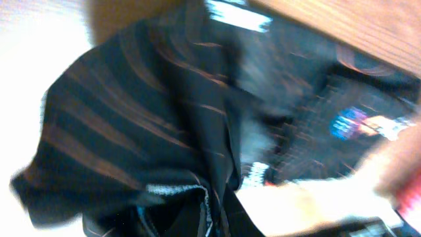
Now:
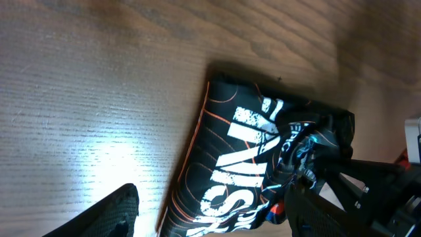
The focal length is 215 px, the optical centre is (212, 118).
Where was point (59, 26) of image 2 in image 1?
out of view
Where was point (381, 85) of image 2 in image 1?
out of view
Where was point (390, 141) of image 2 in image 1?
out of view
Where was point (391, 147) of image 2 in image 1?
out of view
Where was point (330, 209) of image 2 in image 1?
on the gripper
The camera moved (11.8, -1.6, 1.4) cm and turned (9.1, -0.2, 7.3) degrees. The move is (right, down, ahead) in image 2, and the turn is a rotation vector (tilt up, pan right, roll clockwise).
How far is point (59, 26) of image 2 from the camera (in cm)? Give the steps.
In image 1: out of view, so can't triangulate
Depth ≈ 14.4 cm
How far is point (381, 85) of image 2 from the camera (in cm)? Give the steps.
In image 1: out of view, so can't triangulate
Depth ≈ 32.5 cm
